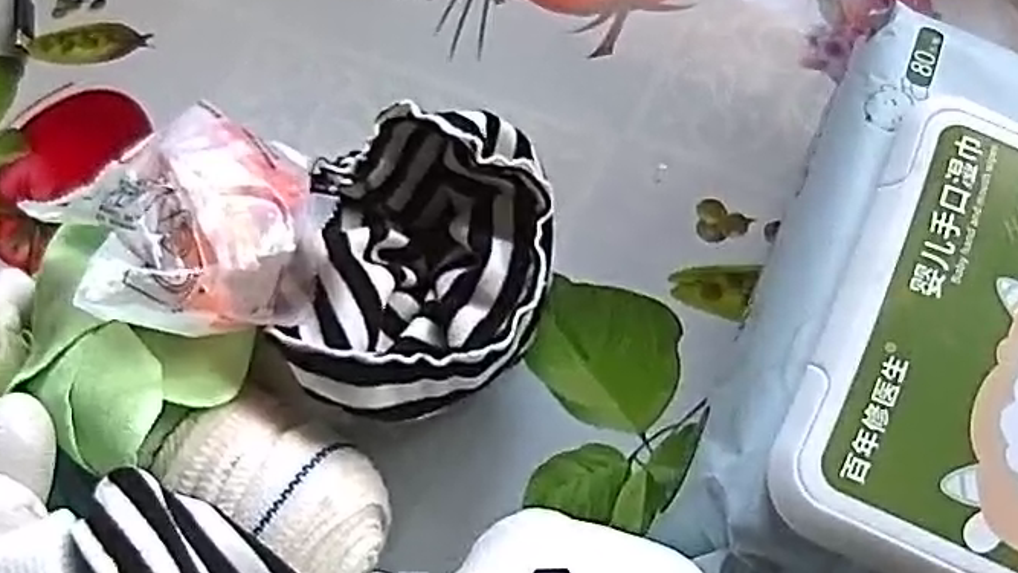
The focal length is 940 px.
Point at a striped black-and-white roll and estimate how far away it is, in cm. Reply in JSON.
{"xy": [426, 269], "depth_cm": 21.2}
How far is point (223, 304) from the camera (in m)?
0.189
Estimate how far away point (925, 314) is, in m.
0.151
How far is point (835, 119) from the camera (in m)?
0.187
